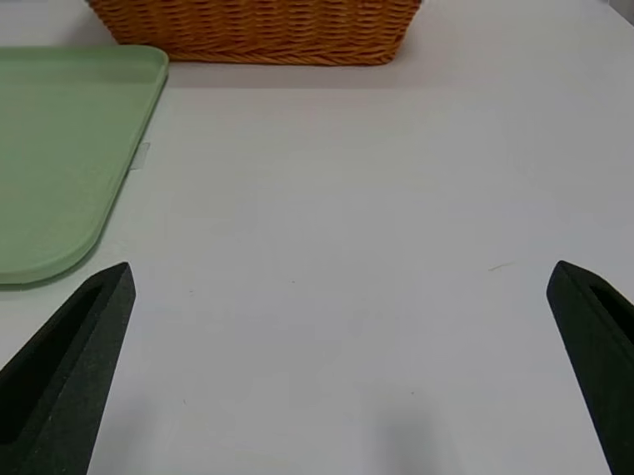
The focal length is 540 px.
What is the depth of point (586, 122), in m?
0.363
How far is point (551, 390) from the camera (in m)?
0.210
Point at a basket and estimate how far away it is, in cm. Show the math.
Location: (272, 32)
Endpoints: (112, 32), (405, 32)
Size in pixels = 405 − 112 = 293 px
True size ≈ 22.6 cm
Distance = focal length × true size / size in pixels = 540 × 22.6 / 293 = 41.7 cm
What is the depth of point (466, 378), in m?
0.214
